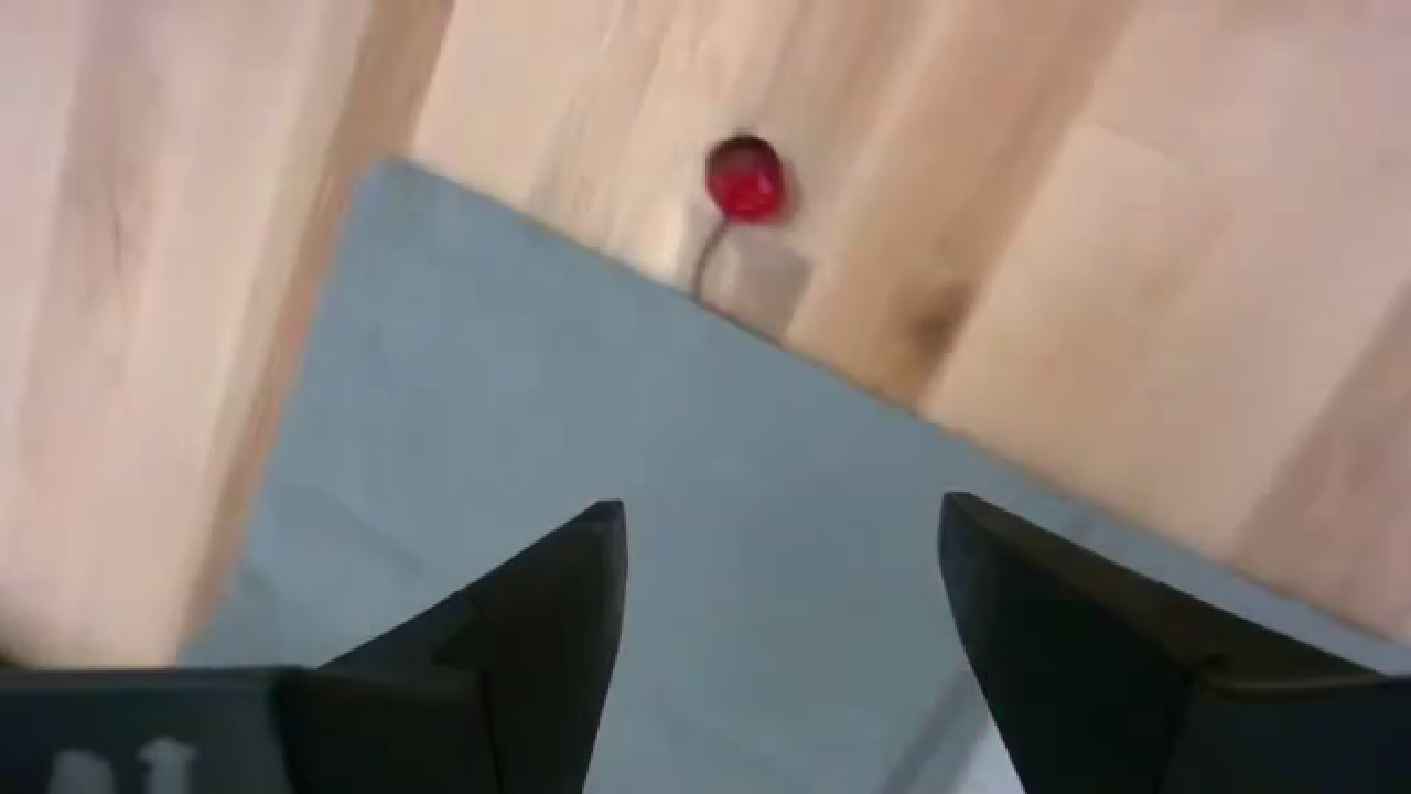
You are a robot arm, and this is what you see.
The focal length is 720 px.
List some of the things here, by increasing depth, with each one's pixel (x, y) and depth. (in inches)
1. red cherry: [746, 179]; 7.3 in
2. gray cloth: [475, 378]; 9.0 in

